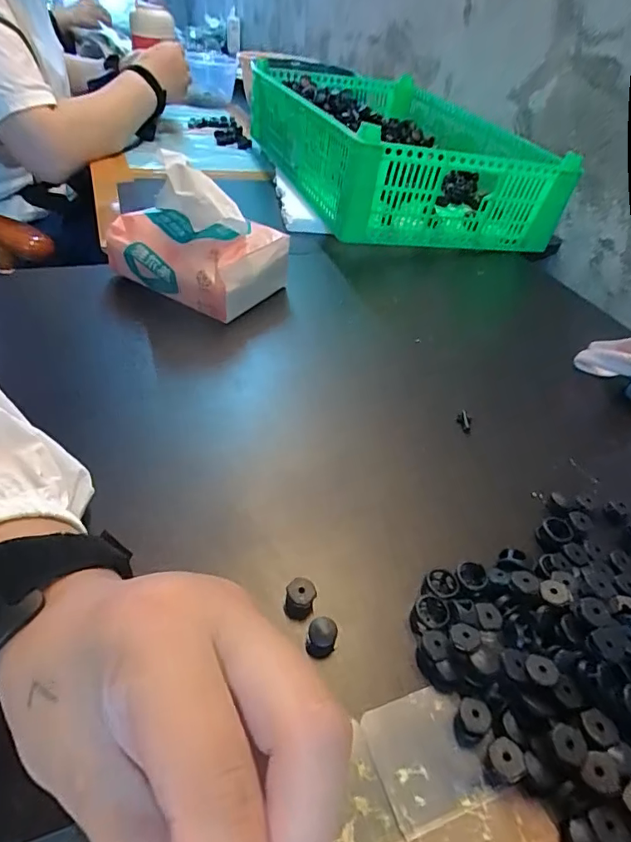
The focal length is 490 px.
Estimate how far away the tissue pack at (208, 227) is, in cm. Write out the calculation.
Endpoints: (119, 213), (252, 308)
Actual size ≈ 14.3 cm
Apparent size = sqrt((252 - 119)^2 + (308 - 213)^2) = 163 px
Distance = focal length * actual size / apparent size = 490 * 14.3 / 163 = 43.0 cm
